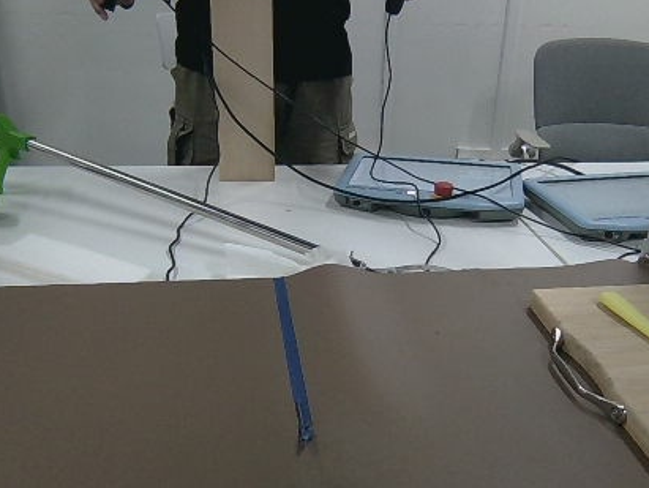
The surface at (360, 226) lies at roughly 108.4 centimetres from the camera.
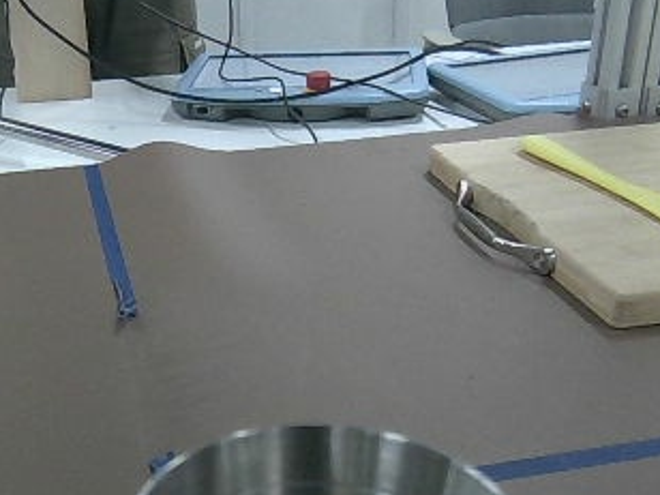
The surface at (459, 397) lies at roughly 41.0 centimetres from the camera.
